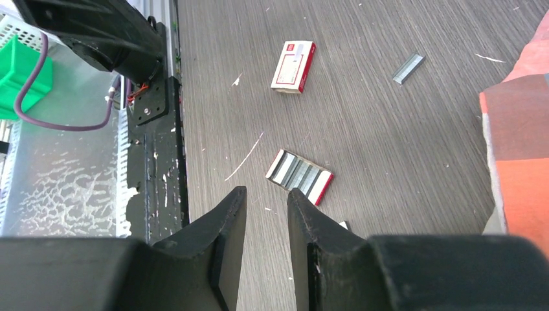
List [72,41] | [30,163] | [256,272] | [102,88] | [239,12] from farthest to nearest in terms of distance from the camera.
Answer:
[30,163] → [102,88] → [239,12] → [72,41] → [256,272]

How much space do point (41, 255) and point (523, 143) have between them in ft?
0.791

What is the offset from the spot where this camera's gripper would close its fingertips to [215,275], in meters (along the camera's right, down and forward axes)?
(-0.011, 0.011, -0.080)

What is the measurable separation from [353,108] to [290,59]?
0.106m

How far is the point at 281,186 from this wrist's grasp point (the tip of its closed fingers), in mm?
172

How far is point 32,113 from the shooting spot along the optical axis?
0.654m

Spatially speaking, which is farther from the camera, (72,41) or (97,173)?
(97,173)

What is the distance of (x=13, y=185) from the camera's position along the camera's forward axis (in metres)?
0.600

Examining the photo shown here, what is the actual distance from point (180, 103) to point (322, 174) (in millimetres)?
280

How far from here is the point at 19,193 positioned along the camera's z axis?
0.580 metres

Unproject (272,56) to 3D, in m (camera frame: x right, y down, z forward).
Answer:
(0.002, -0.142, 0.386)

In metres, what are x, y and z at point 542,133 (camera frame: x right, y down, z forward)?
(0.171, -0.016, 0.175)

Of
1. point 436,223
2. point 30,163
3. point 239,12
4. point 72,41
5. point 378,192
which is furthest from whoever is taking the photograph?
point 30,163

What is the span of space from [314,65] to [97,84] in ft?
1.511

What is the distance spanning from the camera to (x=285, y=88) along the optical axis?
347mm

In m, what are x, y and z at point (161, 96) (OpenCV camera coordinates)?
(-0.177, -0.101, 0.452)

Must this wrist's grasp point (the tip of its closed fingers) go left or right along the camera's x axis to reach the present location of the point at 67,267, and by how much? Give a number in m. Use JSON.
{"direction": "left", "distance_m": 0.020}

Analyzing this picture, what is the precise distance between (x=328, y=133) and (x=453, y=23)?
0.566 feet

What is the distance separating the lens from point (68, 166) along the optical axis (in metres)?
0.527

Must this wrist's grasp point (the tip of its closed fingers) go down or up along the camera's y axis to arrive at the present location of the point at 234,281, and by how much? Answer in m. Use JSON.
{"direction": "down", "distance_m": 0.026}

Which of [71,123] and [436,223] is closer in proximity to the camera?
[436,223]

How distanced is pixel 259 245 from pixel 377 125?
185 millimetres

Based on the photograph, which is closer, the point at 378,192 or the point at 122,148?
the point at 378,192

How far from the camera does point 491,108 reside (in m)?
0.194

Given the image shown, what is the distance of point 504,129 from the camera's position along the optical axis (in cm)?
18.6

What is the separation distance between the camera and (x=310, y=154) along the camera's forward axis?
32.1 centimetres

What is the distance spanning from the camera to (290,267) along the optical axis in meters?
0.295
